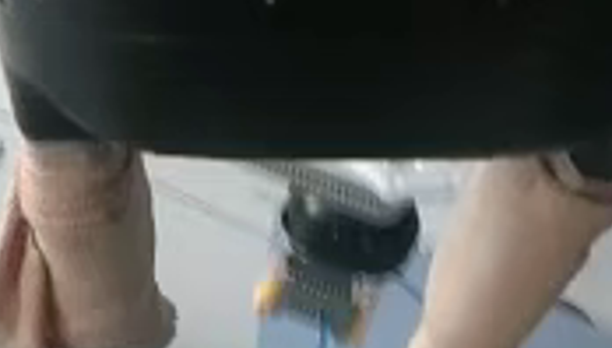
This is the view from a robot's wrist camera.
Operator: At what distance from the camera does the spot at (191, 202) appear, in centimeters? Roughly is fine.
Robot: 129 centimeters.
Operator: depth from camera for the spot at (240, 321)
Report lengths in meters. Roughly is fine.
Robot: 1.29 meters.
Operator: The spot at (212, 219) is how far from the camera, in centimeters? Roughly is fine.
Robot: 130 centimeters.
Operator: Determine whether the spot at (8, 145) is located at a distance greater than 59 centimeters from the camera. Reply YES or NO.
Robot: YES.
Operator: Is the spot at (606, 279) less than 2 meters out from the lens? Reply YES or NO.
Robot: YES.
